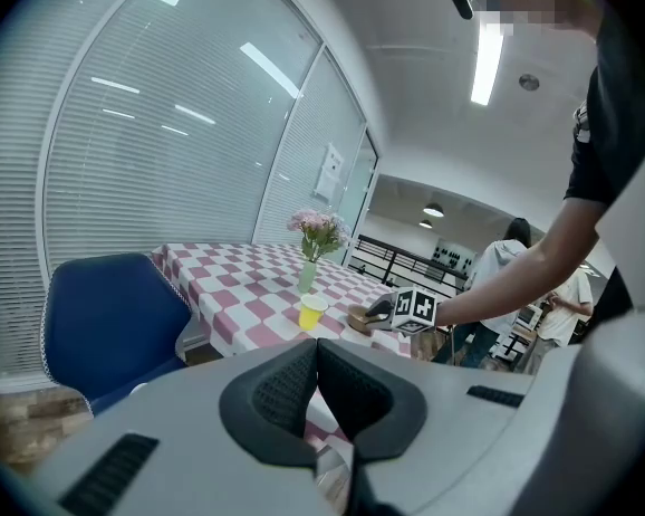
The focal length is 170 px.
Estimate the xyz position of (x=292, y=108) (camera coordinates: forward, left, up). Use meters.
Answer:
(0.913, 0.197, 1.016)

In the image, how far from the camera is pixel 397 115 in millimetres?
2502

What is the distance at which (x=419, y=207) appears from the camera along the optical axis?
4328mm

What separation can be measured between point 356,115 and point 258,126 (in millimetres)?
1377

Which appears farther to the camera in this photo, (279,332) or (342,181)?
(342,181)

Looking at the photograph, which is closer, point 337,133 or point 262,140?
point 262,140

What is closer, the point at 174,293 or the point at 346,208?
the point at 174,293

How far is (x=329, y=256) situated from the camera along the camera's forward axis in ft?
7.684

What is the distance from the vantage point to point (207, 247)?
76.2 cm

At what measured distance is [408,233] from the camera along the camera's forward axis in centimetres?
488.6

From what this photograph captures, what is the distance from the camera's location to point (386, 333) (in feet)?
1.799

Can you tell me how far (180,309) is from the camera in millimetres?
443

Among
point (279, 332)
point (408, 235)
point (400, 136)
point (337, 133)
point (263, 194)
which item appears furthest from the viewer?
point (408, 235)

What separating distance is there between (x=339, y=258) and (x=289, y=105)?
7.223ft

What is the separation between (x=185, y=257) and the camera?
22.81 inches

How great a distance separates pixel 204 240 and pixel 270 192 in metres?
0.530

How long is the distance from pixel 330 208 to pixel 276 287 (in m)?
1.408

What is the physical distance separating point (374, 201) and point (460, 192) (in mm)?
2805

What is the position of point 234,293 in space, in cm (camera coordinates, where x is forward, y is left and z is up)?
(49.2, 27.8, -11.2)

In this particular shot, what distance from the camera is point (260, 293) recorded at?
55.1 cm

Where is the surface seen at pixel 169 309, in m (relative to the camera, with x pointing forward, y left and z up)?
(0.415, 0.491, -0.168)

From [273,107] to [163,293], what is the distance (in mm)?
1140

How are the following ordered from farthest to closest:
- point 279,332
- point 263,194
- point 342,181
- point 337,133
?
point 342,181, point 337,133, point 263,194, point 279,332
